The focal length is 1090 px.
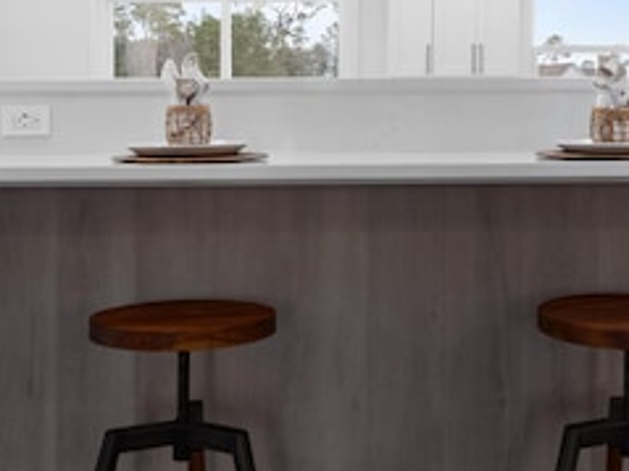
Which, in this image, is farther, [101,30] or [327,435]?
[101,30]

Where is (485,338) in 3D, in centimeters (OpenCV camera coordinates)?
(37, 22, 236)

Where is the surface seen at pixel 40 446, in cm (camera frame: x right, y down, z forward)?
(-58, 45, 241)

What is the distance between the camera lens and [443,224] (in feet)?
7.68

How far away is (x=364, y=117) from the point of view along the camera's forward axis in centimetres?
242

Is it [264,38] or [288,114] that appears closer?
[288,114]

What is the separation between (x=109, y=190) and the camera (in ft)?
7.73

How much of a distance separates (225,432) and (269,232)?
529 millimetres

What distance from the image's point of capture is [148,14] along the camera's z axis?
775 cm

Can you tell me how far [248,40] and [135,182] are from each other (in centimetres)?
569

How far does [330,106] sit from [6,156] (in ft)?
2.34

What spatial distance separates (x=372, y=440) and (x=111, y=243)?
0.71 meters

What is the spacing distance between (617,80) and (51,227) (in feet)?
4.06

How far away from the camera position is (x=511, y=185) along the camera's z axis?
2315 mm

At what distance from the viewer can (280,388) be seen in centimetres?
239

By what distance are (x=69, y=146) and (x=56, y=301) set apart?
34 centimetres

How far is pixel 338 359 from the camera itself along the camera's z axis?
7.81 ft

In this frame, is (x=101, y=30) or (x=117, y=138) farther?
(x=101, y=30)

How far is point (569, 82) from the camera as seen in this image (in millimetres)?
2392

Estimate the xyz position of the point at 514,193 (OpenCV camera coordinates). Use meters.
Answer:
(0.43, -0.09, 2.32)

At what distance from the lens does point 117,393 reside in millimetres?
2403
